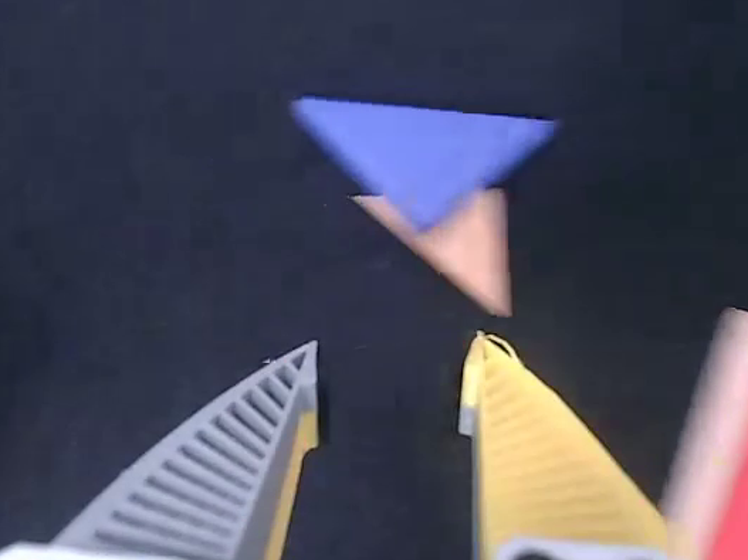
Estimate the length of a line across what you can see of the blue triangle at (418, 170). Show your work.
Physical size ≈ 3.0 cm
Edges: (413, 225), (424, 109)
Size in pixels = √((424 - 413)² + (225 - 109)²) = 117 px
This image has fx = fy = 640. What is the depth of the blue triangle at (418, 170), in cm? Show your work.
Depth = focal length × physical size / size in pixels = 640 × 3.0 / 117 = 16.4 cm
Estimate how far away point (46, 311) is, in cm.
17.2
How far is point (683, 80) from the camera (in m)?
0.165
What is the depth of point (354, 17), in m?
0.162
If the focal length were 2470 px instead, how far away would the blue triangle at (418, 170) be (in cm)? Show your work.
Depth = focal length × physical size / size in pixels = 2470 × 3.0 / 117 = 63.3 cm
